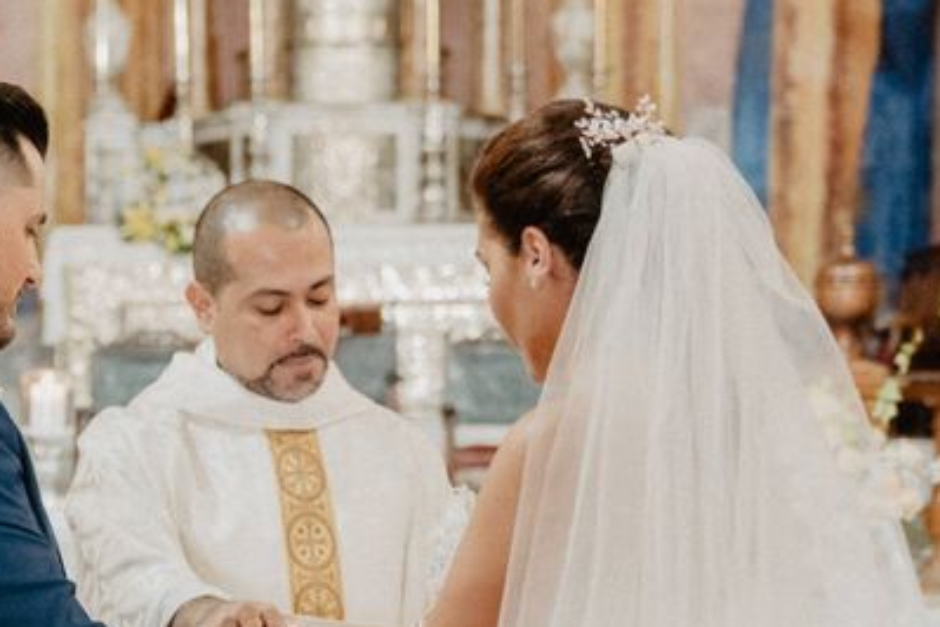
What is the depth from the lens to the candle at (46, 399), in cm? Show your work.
Edge pixels: (49, 367), (49, 438)
Physical size parallel to the image plane ≈ 21.1 cm
Apparent size = 438 - 367 = 71 px
Focal length ≈ 1750 px
Distance from the camera = focal length * physical size / apparent size = 1750 * 21.1 / 71 = 520.1 cm
